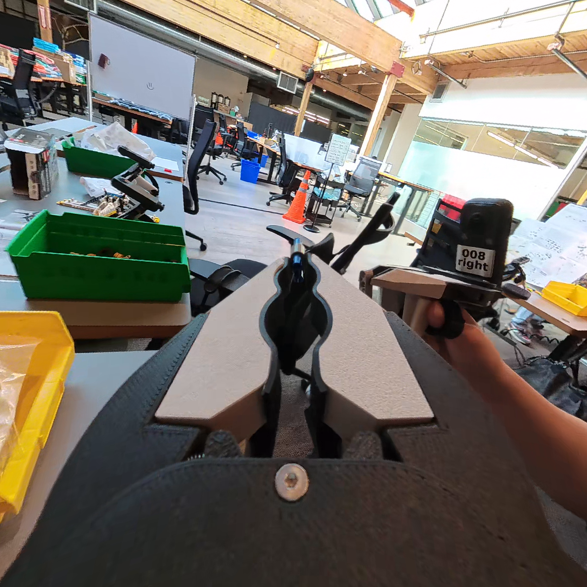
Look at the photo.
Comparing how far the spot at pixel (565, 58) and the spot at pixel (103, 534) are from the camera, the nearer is the spot at pixel (103, 534).
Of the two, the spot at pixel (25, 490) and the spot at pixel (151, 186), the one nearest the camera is the spot at pixel (25, 490).
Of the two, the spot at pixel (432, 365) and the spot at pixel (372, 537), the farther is the spot at pixel (432, 365).
